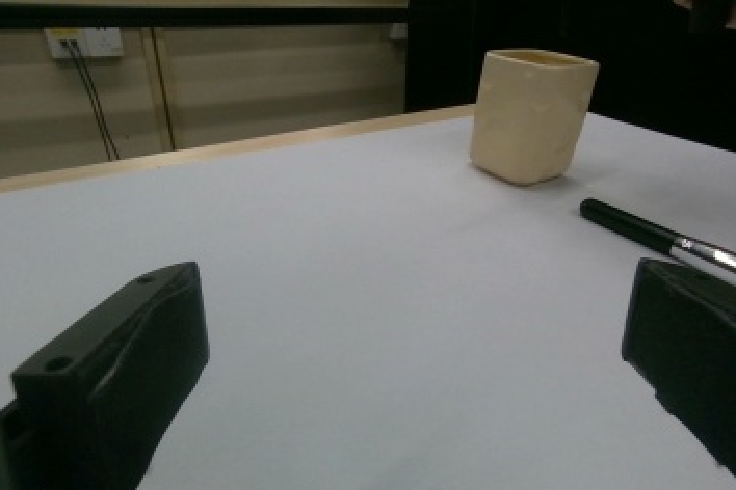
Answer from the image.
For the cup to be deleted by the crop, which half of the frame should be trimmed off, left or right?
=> Right
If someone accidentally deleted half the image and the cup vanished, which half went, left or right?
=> Right
